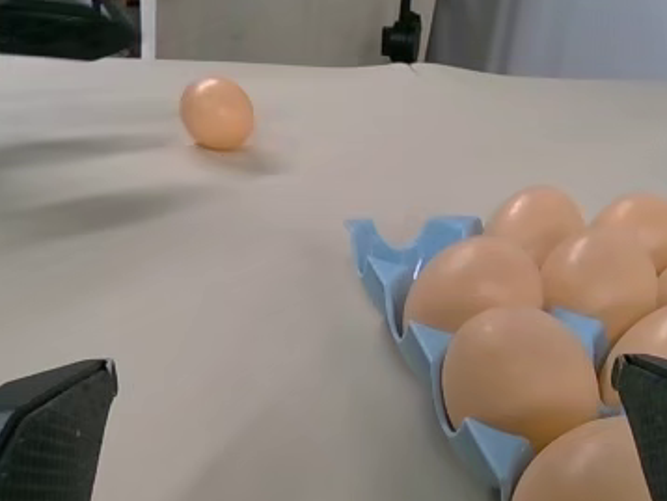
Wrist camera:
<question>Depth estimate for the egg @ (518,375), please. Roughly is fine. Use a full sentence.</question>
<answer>From the look of it, the egg @ (518,375) is 20 cm from the camera.</answer>
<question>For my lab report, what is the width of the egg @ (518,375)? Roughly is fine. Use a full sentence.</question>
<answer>The real-world width of the egg @ (518,375) is close to 4 cm.</answer>
